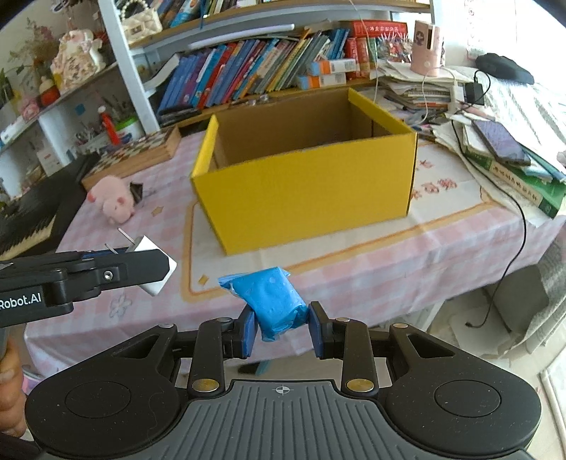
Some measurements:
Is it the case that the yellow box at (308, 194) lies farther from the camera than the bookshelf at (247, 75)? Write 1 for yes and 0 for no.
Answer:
0
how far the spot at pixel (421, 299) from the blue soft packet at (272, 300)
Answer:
Approx. 305 millimetres
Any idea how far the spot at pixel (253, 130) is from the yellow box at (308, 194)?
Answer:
Approx. 213 millimetres
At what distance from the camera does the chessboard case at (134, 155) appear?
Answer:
Approx. 550 millimetres
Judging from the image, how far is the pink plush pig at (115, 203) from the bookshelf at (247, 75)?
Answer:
Approx. 546 millimetres
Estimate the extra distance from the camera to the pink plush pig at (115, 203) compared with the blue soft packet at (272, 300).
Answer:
Approx. 264 millimetres
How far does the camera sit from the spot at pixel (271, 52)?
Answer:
Approx. 627 millimetres
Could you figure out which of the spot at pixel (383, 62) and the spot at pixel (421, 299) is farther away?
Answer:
The spot at pixel (383, 62)
